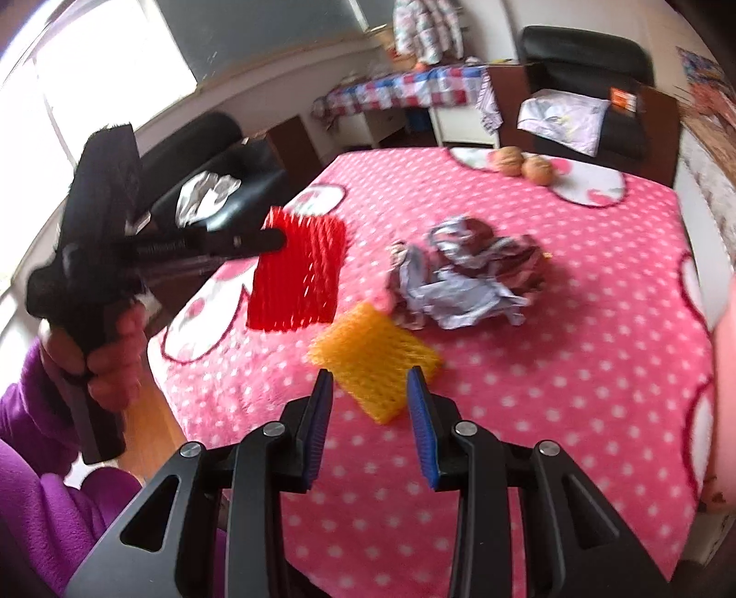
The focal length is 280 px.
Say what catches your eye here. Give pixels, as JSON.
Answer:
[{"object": "yellow foam net", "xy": [373, 357]}, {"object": "red foam net", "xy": [295, 270]}]

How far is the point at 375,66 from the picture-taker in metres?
1.534

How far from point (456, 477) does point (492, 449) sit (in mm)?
13

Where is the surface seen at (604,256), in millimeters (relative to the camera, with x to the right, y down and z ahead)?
(192, -38, 170)

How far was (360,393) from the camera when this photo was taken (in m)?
0.159

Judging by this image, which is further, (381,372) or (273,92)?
(273,92)

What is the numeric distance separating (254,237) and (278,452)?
0.135 m

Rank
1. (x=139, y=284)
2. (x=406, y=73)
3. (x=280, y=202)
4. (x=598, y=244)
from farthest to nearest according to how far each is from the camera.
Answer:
(x=406, y=73) → (x=280, y=202) → (x=598, y=244) → (x=139, y=284)

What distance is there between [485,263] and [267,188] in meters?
1.054

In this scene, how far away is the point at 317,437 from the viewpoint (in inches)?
3.29

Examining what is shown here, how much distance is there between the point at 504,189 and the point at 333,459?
11.60 inches

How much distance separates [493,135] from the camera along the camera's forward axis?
3.800 feet

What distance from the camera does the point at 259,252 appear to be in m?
0.169

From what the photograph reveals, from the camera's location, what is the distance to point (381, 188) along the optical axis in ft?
1.112

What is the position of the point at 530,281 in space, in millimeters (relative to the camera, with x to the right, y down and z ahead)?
(100, -14, 156)

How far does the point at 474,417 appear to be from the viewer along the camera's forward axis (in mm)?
140

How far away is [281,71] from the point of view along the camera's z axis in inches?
53.46
